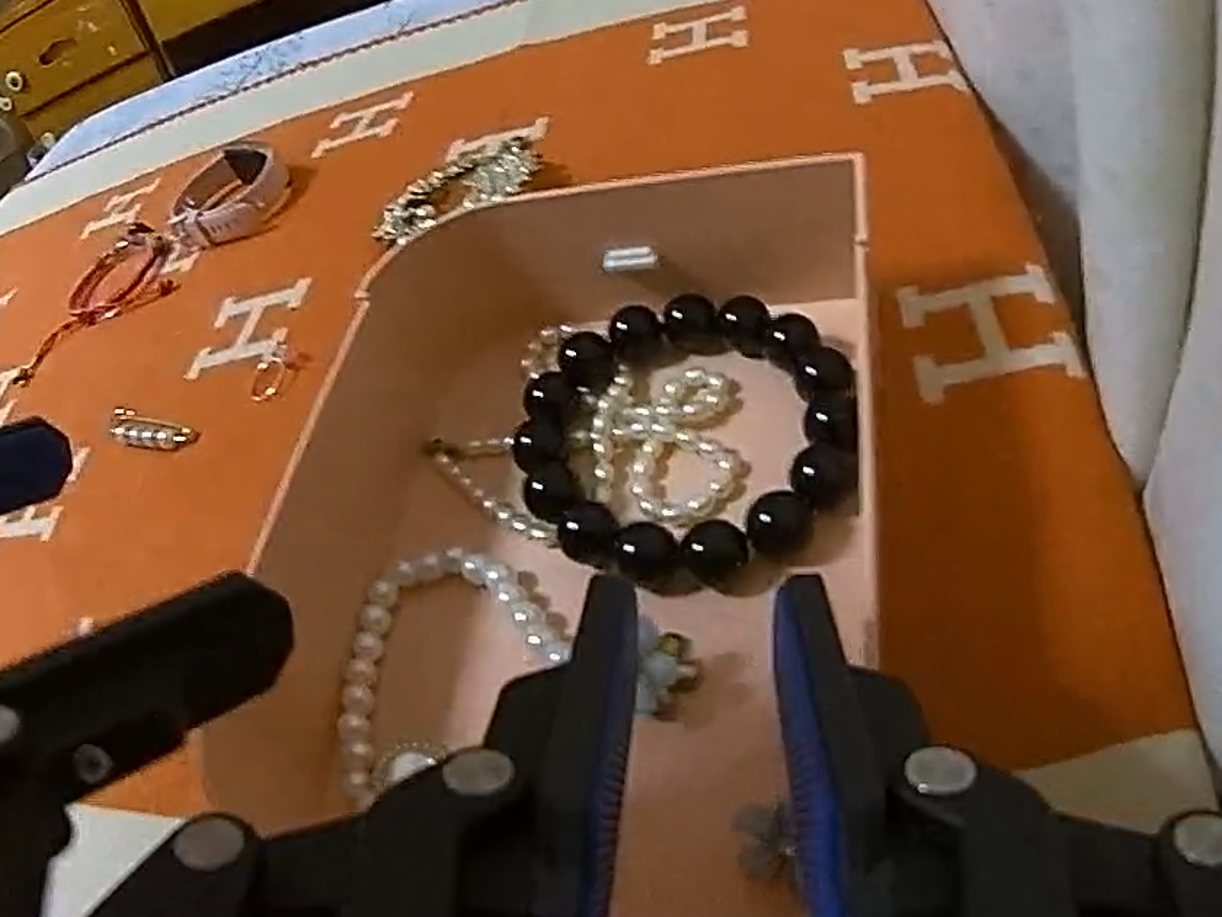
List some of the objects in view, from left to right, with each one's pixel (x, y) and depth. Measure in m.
white pearl bracelet: [546, 635]; 0.189 m
grey flower charm: [667, 670]; 0.176 m
grey flower charm: [770, 853]; 0.149 m
black bead bracelet: [780, 523]; 0.189 m

